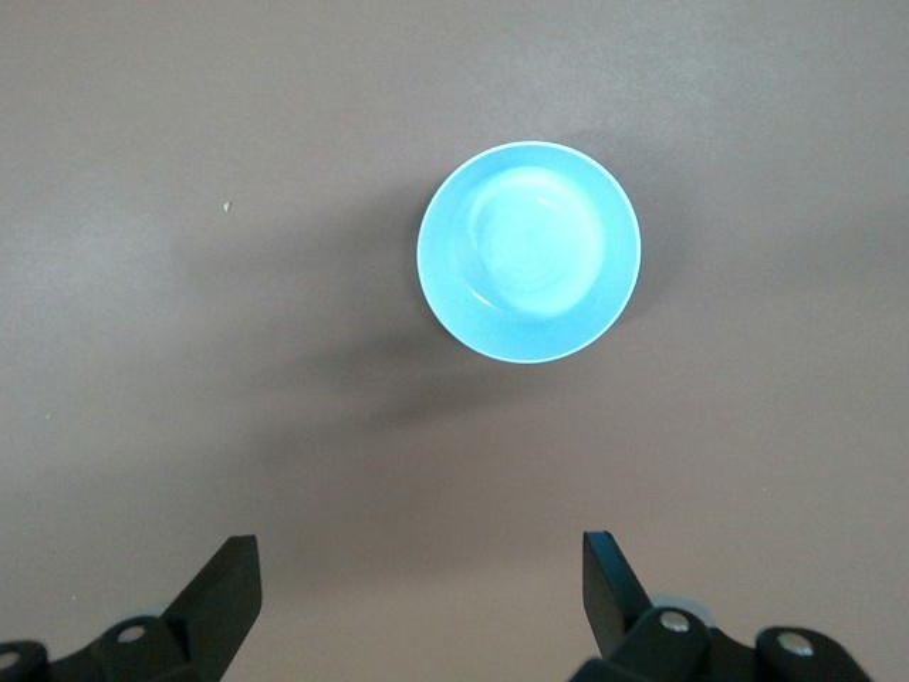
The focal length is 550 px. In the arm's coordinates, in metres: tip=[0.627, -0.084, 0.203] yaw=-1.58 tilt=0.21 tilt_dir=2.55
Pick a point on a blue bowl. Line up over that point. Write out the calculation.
Blue bowl: pixel (529, 253)
Spot straight below the gripper: (475, 343)
Offset right in the picture ≈ 0.034 m
Offset up in the picture ≈ 0.058 m
Picture right, in the arm's axes = (cos(yaw), sin(yaw)) = (cos(-1.58), sin(-1.58)) = (-0.009, -1.000)
Picture up, in the arm's axes = (-sin(yaw), cos(yaw)) = (1.000, -0.009)
Move = offset right × picture right + offset up × picture up = 0.034 × (-0.009, -1.000) + 0.058 × (1.000, -0.009) = (0.058, -0.035) m
Goal = tip + move = (0.627, -0.084) + (0.058, -0.035) = (0.685, -0.119) m
Length of the move = √(0.058² + (-0.035)²) = 0.068 m
Lined up before the move (within 0.02 m)? 0.068 ≥ 0.02, so no
